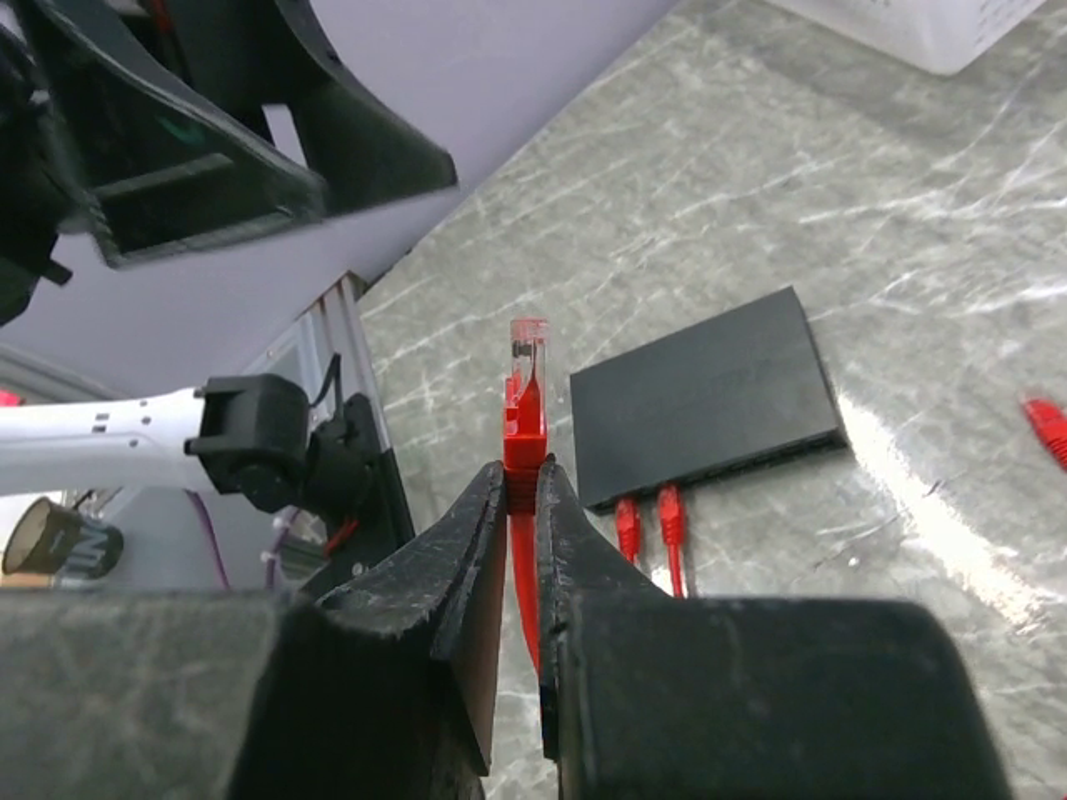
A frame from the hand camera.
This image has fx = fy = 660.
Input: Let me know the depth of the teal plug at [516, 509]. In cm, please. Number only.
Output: not found
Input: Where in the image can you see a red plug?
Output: [525, 400]
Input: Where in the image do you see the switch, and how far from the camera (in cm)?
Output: [709, 400], 39.1 cm
